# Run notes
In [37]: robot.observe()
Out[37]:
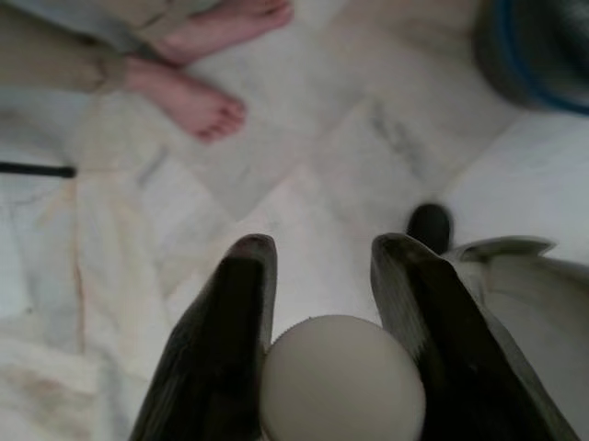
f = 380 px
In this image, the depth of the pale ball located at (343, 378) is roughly 6.0 cm.
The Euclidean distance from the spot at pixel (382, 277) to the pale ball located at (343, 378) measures 3.5 cm.
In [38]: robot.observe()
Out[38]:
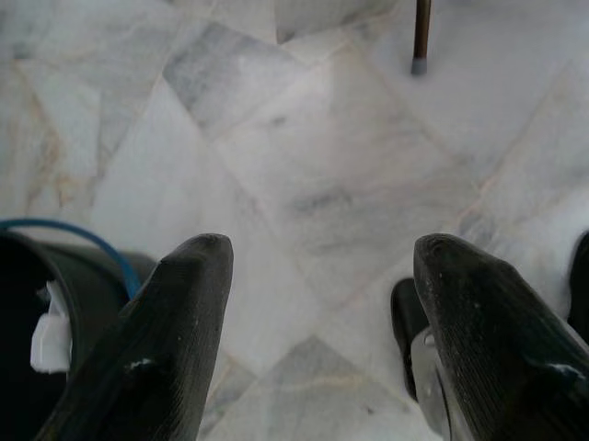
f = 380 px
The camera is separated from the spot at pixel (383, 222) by 62.9 cm.
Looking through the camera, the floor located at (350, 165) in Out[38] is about 65.0 cm away.
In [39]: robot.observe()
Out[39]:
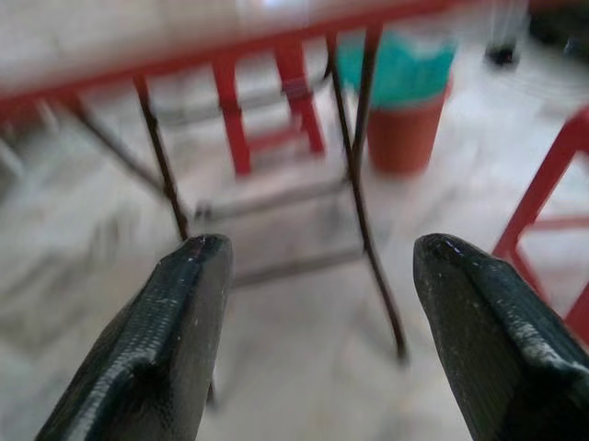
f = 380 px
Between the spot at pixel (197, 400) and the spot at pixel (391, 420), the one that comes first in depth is the spot at pixel (197, 400).
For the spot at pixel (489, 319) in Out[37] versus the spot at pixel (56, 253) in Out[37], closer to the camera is the spot at pixel (489, 319) in Out[37].
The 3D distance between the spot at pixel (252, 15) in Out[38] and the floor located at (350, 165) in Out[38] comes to 35.9 cm.
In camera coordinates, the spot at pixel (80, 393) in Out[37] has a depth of 82.8 cm.
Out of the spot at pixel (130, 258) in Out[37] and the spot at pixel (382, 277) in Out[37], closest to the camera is the spot at pixel (382, 277) in Out[37].
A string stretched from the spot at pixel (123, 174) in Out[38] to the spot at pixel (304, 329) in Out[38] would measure 48.9 cm.
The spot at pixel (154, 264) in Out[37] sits 74.3 cm from the camera.
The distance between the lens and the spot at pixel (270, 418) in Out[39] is 79.0 cm.
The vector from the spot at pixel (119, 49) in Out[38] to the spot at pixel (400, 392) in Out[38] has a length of 88.6 cm.
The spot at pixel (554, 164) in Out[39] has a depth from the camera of 66.4 cm.
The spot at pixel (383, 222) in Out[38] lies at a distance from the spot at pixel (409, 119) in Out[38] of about 18.3 cm.
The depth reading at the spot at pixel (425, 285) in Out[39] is 9.5 cm.
